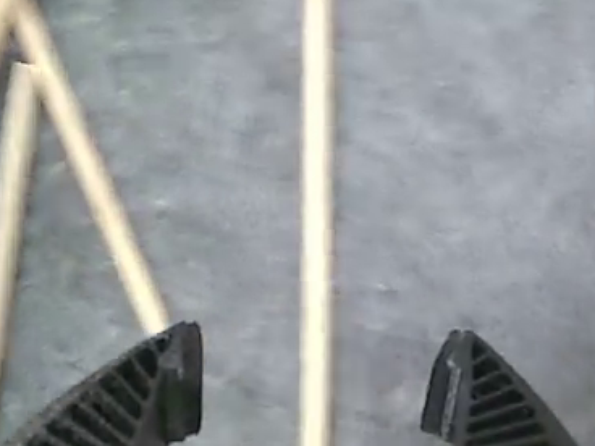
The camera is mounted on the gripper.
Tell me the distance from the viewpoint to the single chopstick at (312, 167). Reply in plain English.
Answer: As far as I can tell, the single chopstick at (312, 167) is 21.2 centimeters from the camera.
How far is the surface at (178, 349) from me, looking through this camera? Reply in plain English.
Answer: Along the camera's viewing axis, the surface at (178, 349) is 11.9 centimeters out.
